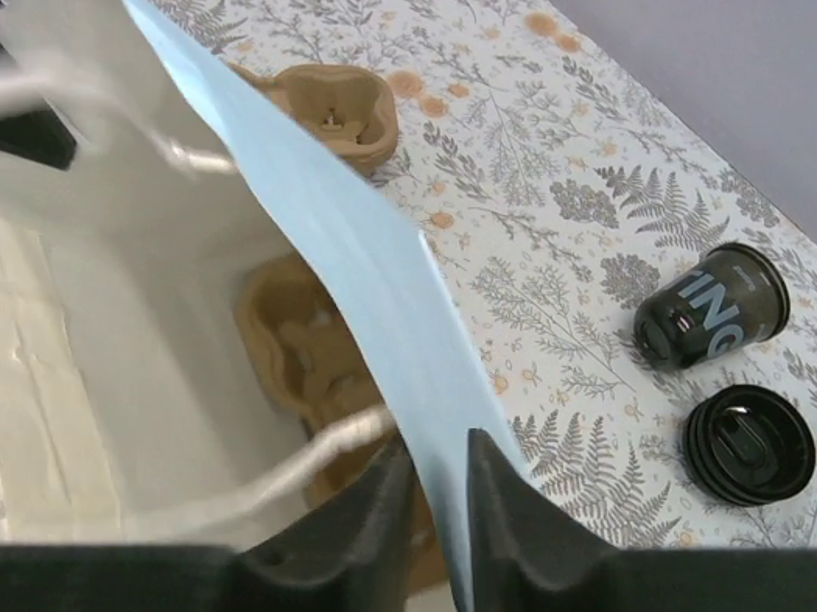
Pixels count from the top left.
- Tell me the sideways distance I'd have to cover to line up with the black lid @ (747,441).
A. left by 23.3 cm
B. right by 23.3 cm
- B. right by 23.3 cm
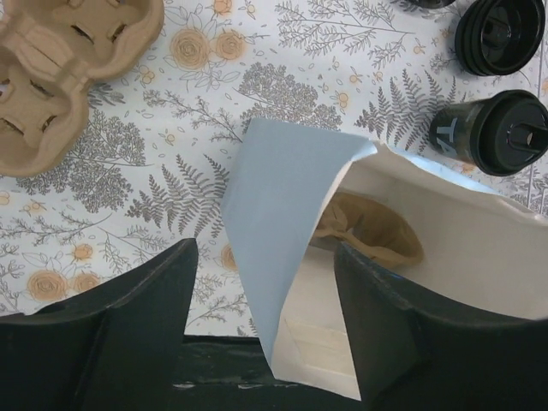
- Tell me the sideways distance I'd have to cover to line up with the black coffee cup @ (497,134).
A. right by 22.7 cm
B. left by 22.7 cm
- A. right by 22.7 cm
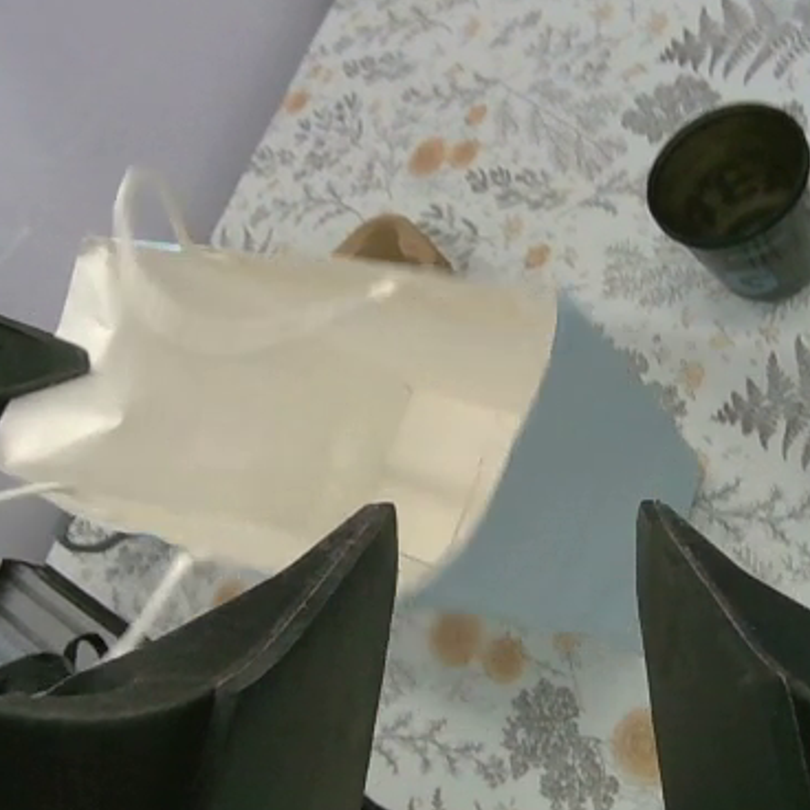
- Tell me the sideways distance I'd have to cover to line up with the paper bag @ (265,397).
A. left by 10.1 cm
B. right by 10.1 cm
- A. left by 10.1 cm
